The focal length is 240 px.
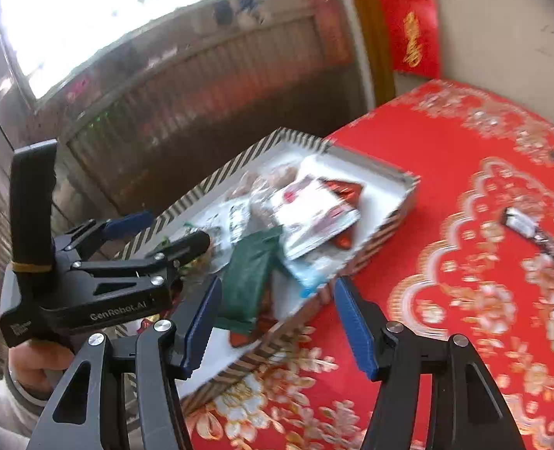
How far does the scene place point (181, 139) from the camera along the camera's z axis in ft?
1.390

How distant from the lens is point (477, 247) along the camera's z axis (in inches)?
6.55

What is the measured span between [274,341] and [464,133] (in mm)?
389

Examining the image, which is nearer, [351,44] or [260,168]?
[260,168]

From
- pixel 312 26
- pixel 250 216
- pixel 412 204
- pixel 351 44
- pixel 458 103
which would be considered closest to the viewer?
pixel 412 204

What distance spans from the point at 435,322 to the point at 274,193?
0.196 m

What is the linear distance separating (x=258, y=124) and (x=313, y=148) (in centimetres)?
24.8

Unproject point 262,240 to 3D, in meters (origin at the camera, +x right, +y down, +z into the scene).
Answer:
(-0.012, 0.013, 0.203)

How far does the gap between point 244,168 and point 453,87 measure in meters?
0.521

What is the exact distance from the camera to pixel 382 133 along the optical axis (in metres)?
0.322

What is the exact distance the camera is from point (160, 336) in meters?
0.067

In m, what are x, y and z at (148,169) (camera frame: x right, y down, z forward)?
(-0.254, -0.109, 0.415)

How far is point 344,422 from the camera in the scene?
122mm

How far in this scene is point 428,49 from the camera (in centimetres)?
38.9

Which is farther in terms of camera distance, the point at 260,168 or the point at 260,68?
the point at 260,68

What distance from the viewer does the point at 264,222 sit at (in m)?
0.248

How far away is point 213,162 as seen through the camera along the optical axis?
1.601 feet

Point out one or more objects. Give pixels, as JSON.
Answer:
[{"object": "white sleeve", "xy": [1, 408]}]
